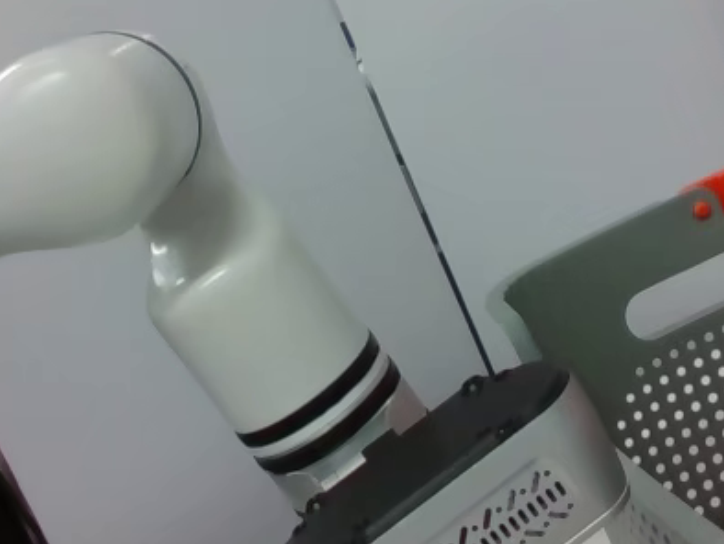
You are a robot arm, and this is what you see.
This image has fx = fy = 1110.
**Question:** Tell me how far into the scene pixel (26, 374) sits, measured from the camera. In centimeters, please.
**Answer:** Somewhere near 88.7 cm.

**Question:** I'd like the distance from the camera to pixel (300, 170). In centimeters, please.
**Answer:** About 89.1 cm from the camera.

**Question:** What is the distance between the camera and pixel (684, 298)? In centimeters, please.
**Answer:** Pixel (684, 298) sits about 92.0 cm away.

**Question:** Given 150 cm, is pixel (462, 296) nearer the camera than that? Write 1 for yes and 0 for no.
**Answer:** 1

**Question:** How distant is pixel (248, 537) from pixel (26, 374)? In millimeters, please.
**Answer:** Best guess: 229 mm.

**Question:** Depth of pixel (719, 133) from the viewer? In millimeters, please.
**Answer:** 894 mm.

